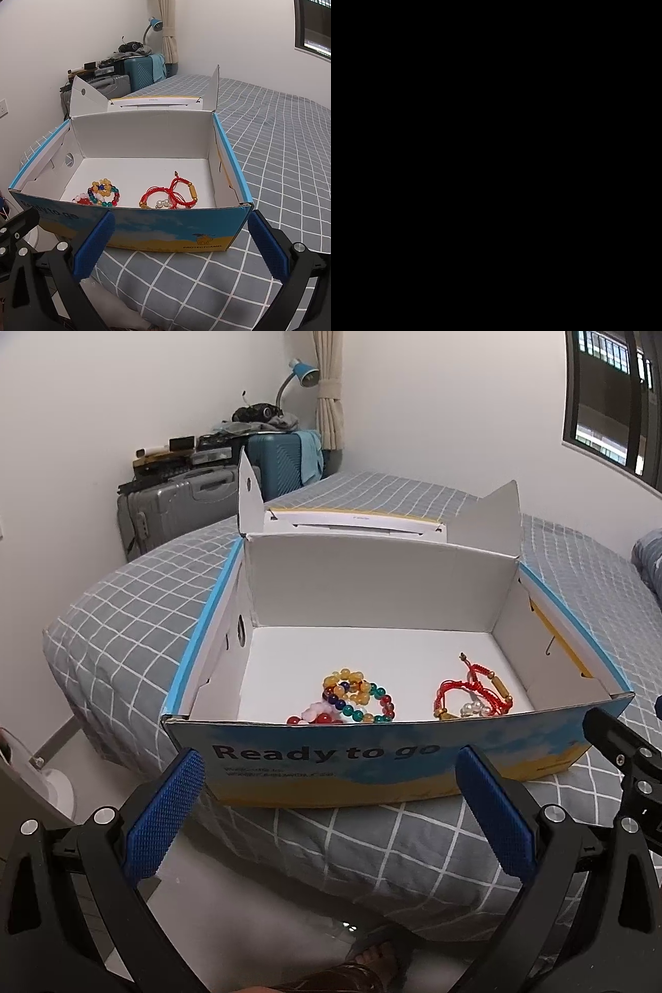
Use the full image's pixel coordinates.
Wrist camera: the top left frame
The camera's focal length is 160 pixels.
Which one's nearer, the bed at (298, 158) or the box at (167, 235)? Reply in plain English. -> The closer one is the box.
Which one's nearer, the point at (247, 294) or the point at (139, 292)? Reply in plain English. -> The closer one is the point at (247, 294).
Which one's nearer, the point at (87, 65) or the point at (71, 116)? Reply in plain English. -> The closer one is the point at (71, 116).
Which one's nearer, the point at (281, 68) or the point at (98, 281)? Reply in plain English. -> The closer one is the point at (98, 281).
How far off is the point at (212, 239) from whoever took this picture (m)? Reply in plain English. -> Maybe 0.181 m.
